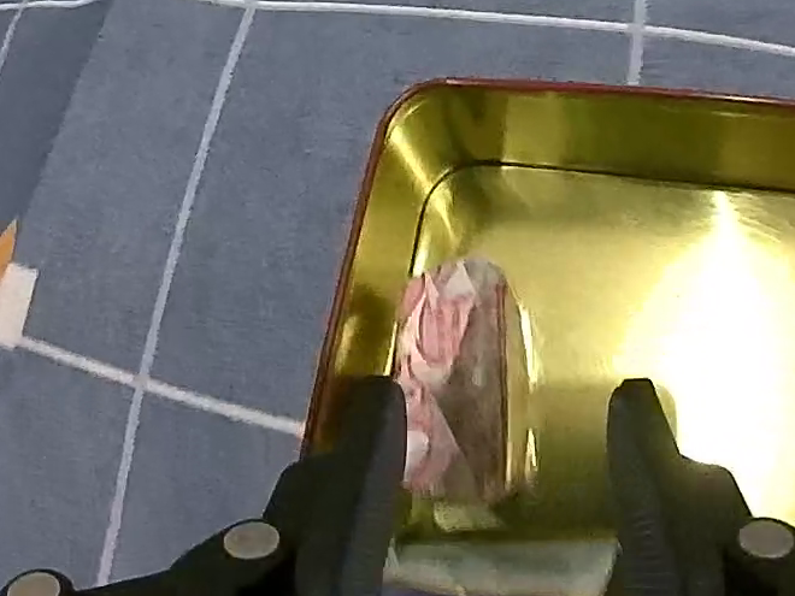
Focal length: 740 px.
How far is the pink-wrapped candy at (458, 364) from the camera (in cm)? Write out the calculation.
Real size ≈ 5.3 cm
Endpoints: (452, 260), (468, 513)
Size in the image = √((468 − 452)² + (513 − 260)²) = 254 px
Depth = focal length × real size / size in the image = 740 × 5.3 / 254 = 15.4 cm
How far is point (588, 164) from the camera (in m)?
0.184
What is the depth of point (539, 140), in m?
0.172
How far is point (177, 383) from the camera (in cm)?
18.8
